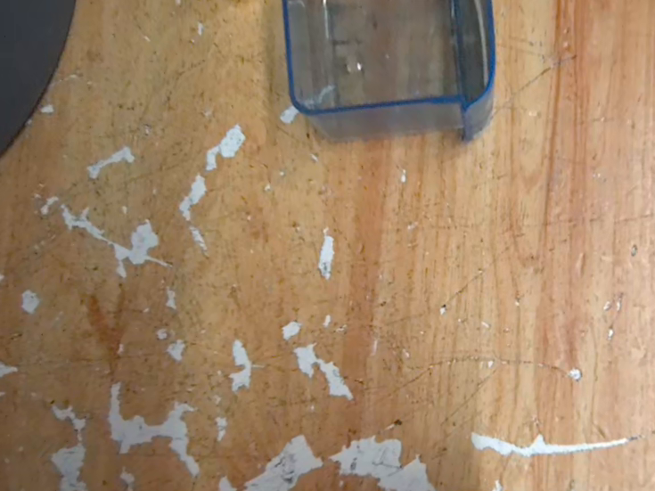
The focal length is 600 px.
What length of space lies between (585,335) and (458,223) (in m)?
0.05

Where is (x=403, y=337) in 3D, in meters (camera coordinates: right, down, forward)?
(0.024, 0.027, 0.186)

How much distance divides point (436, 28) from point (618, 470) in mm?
145

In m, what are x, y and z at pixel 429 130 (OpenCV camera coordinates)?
(0.033, -0.033, 0.188)

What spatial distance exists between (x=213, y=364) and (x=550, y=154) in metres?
0.12

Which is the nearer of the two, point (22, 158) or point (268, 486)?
point (268, 486)

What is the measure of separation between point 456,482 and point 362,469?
0.097ft

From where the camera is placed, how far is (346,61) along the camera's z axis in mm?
206

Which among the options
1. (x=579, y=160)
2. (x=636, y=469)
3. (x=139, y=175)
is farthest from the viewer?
(x=139, y=175)

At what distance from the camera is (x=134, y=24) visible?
0.22 m

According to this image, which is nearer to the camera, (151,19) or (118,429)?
(118,429)

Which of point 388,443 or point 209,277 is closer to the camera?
point 388,443

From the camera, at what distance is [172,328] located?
0.20m

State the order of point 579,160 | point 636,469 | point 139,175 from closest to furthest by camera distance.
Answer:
1. point 636,469
2. point 579,160
3. point 139,175

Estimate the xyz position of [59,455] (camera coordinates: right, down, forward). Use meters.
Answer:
(-0.077, 0.061, 0.201)

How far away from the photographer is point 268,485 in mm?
186

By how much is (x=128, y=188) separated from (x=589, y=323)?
14.9 cm

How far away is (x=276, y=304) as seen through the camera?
19.6 cm

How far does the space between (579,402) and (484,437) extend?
32 millimetres

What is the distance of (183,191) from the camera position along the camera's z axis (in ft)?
0.68

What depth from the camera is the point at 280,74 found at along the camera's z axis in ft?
0.69

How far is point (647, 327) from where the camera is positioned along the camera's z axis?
17.1cm

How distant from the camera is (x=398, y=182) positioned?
7.71 inches
